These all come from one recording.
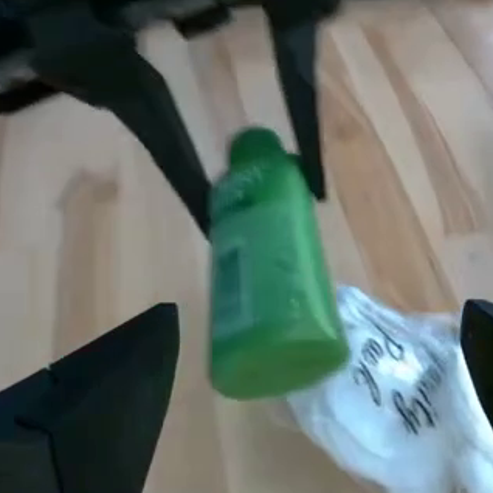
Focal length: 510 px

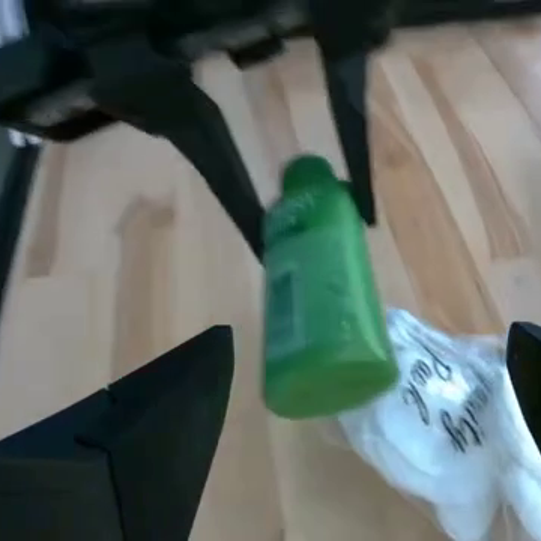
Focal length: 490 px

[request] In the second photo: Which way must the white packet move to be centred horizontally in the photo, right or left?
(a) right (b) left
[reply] b
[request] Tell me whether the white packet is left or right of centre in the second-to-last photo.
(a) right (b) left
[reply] a
